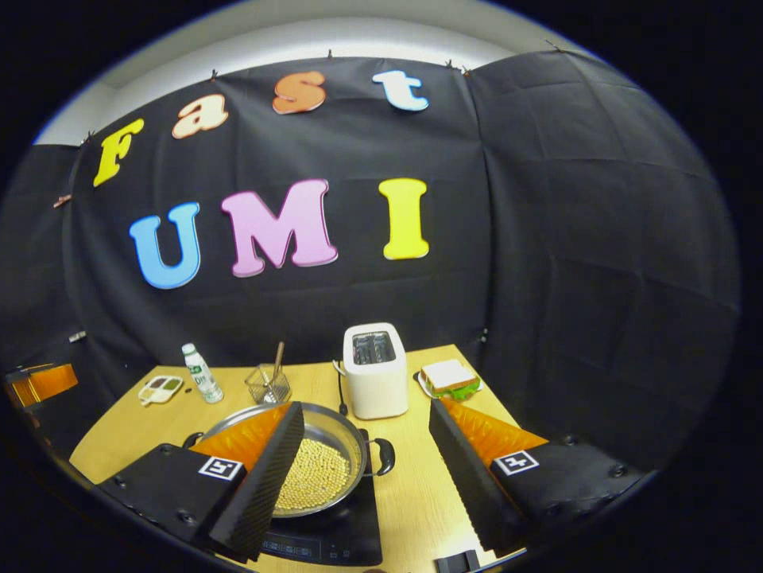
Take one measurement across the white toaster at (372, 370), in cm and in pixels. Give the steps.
Real size ≈ 12.3 cm
Endpoints: (344, 375), (407, 366)
Apparent size = √((407 - 344)² + (375 - 366)²) = 64 px
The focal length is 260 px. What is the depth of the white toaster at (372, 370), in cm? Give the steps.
Depth = focal length · real size / apparent size = 260 · 12.3 / 64 = 50.0 cm
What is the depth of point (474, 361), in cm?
106.7
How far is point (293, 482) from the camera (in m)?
0.29
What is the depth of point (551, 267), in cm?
70.0
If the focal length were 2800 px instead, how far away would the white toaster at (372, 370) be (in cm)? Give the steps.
Depth = focal length · real size / apparent size = 2800 · 12.3 / 64 = 538.1 cm
